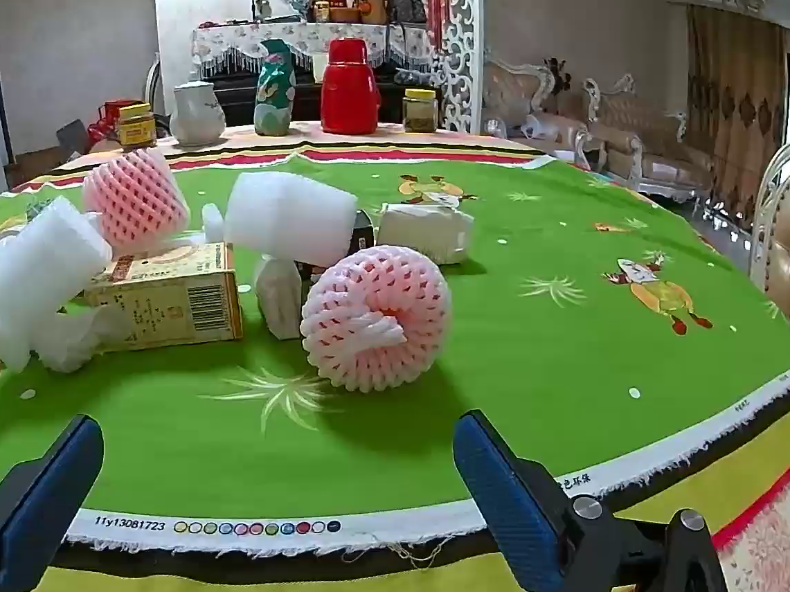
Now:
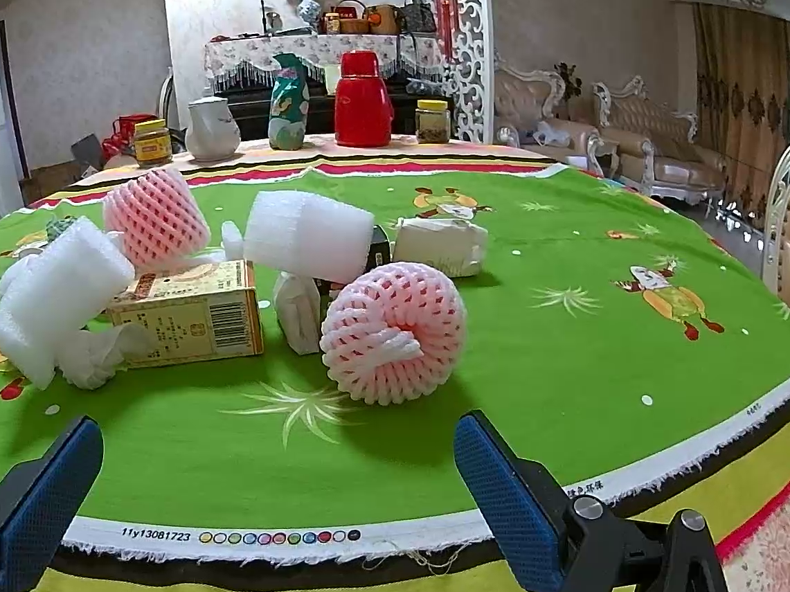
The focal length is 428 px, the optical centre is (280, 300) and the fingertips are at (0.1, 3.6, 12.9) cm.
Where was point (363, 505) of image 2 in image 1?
[343, 495]
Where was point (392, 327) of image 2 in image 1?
[375, 312]
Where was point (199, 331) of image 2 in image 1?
[177, 314]
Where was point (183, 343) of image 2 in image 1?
[160, 326]
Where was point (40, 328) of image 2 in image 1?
[16, 310]
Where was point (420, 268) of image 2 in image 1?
[404, 252]
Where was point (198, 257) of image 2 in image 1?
[177, 240]
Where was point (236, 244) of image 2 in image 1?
[217, 226]
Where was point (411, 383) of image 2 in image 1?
[393, 370]
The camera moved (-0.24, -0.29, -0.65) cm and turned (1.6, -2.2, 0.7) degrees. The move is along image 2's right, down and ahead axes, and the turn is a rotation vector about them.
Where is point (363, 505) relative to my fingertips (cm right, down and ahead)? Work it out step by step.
Match in image 1: (343, 495)
Lens distortion: too large to triangulate
Depth by eye ≈ 18.0 cm
Right of the camera ≈ 3.9 cm
Down from the camera ≈ 9.5 cm
Offset = (right, down, depth) - fingertips = (3.9, 9.5, 18.0) - (0.1, 3.6, 12.9) = (3.8, 5.9, 5.1) cm
Between the fingers? no
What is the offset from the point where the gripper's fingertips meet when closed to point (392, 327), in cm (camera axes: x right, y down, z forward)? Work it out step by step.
Match in image 1: (375, 312)
Lens distortion: small
Corrected for the turn = (375, 312) rotated by (-1.6, 2.2, -0.7) degrees = (393, 323)
Shift in y = 323 - 327 = -4 px, too small to triangulate
Depth by eye ≈ 21.0 cm
Right of the camera ≈ 5.7 cm
Down from the camera ≈ 1.4 cm
Offset = (right, down, depth) - fingertips = (5.7, 1.4, 21.0) - (0.1, 3.6, 12.9) = (5.6, -2.2, 8.1) cm
Between the fingers? no
